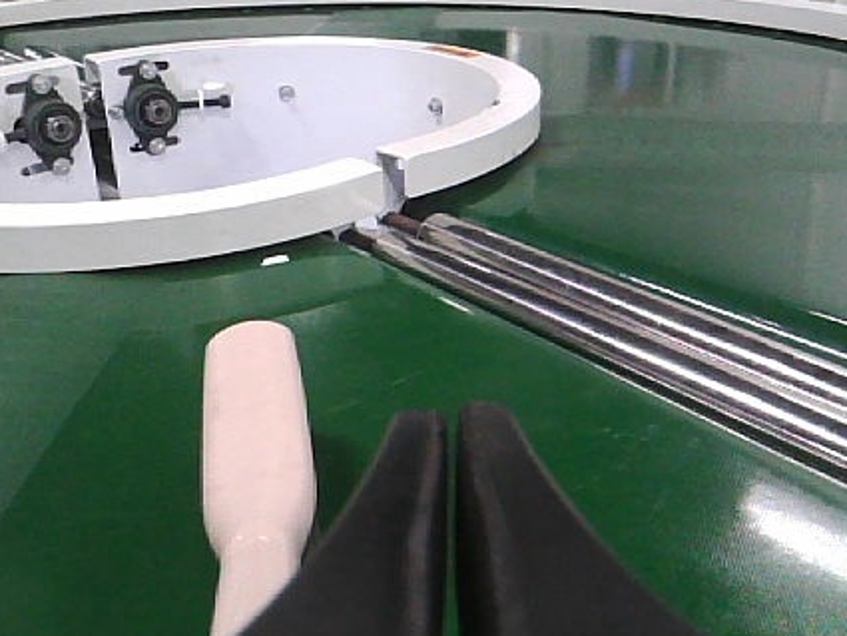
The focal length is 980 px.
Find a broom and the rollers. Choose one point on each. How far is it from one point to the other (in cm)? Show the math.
Broom: at (258, 475), depth: about 32.3 cm
Rollers: at (762, 365), depth: about 49.8 cm
Difference across the image: about 22.1 cm
Depth difference = 49.8 - 32.3 = 17.5 cm
Distance = sqrt(difference across the image^2 + depth difference^2) = sqrt(22.1^2 + 17.5^2) = 28.2 cm
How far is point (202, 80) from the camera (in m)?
1.146
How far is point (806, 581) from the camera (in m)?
0.353
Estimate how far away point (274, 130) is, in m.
1.170
